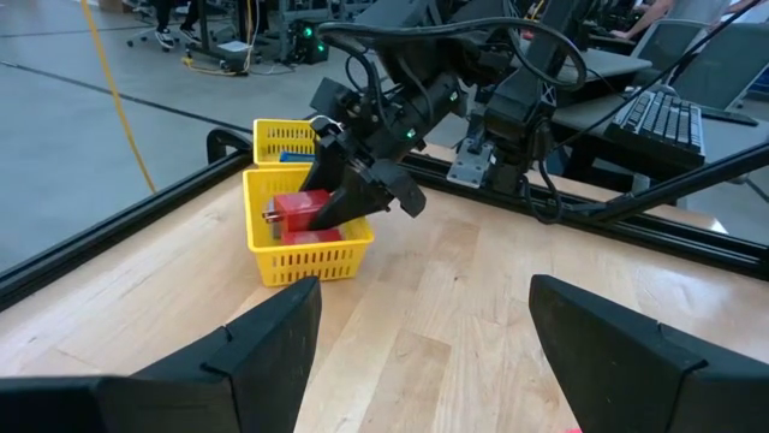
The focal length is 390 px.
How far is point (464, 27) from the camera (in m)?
0.325
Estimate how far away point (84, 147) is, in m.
2.289
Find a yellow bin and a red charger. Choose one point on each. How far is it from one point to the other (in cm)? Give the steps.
Yellow bin: pixel (329, 260), depth: about 36.4 cm
Red charger: pixel (297, 206), depth: about 38.4 cm
Difference in the image plane: about 6.2 cm
Depth difference = 38.4 - 36.4 = 2.0 cm
Total distance = sqrt(difference in the image plane^2 + depth difference^2) = sqrt(6.2^2 + 2.0^2) = 6.5 cm
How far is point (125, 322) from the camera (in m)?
0.317
